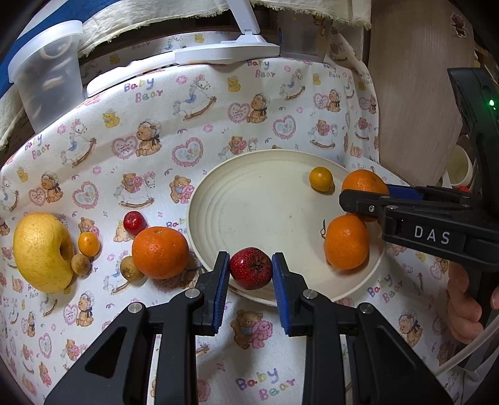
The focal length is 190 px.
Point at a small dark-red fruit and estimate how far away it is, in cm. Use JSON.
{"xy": [251, 269], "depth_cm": 10.4}
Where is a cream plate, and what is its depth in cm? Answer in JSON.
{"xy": [249, 199], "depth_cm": 21.0}
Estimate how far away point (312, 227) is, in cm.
18.2
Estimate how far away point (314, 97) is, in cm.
23.1
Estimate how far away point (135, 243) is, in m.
0.132
